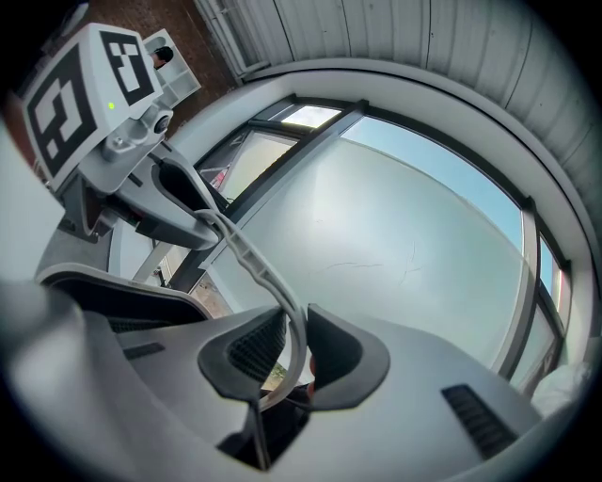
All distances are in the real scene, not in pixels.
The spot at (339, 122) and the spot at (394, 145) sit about forty-two centimetres from each other.
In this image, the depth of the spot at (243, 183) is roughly one hundred fourteen centimetres.
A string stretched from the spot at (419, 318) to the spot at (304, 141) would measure one hundred ten centimetres.
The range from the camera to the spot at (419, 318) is forty-two centimetres.
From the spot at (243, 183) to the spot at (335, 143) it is eighty-one centimetres.
